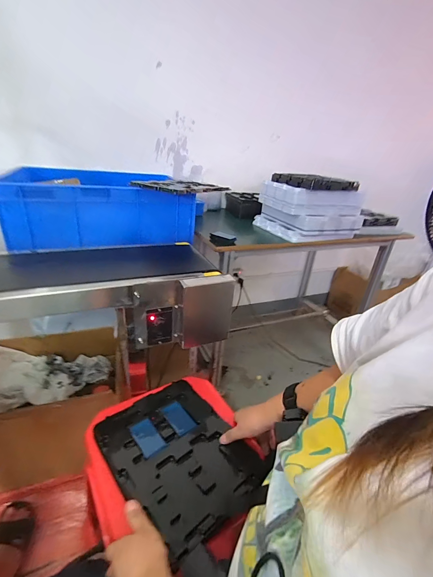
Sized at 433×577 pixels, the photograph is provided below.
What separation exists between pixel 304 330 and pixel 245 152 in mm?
1112

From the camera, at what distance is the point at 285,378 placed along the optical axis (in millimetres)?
1404

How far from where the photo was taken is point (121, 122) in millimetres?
1144

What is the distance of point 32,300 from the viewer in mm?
511

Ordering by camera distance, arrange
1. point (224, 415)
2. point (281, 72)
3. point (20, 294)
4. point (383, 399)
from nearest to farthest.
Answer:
point (383, 399)
point (20, 294)
point (224, 415)
point (281, 72)

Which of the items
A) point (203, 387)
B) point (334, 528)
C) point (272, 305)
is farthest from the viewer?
point (272, 305)

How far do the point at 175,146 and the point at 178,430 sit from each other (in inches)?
44.85

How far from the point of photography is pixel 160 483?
46.8 centimetres

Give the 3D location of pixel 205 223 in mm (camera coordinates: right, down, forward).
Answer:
(-46, -283, 1233)

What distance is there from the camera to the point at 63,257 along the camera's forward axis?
27.28 inches

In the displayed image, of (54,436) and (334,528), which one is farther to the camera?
(54,436)

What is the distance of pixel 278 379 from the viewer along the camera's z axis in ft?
4.57

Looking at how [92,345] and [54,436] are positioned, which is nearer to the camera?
[54,436]

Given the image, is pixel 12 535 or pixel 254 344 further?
pixel 254 344

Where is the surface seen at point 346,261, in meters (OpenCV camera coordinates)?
(0.931, -0.190, 2.015)

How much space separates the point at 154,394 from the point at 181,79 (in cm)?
104.4

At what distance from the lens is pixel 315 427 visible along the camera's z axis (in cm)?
27.2

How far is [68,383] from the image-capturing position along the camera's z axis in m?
0.87

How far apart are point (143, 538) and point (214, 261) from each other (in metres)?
0.85

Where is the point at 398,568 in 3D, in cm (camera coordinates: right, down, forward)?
(8.2, 12.7, 12.8)

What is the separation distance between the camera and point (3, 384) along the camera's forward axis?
2.774 feet

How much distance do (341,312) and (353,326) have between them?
1.79m

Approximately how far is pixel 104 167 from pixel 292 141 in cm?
93.0
